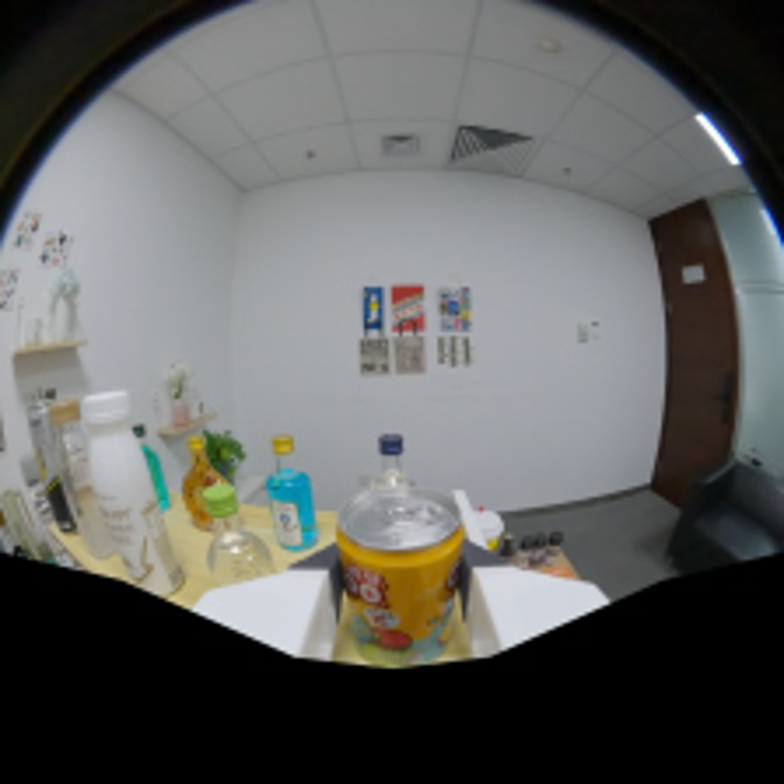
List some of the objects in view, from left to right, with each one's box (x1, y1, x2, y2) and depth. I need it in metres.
1. green bottle: [133, 424, 172, 511], 0.251 m
2. glass bottle with wooden cap: [182, 438, 228, 532], 0.232 m
3. clear bottle with green cap: [203, 483, 276, 584], 0.125 m
4. green potted plant: [203, 430, 245, 483], 1.298 m
5. blue liquid bottle: [266, 434, 318, 550], 0.219 m

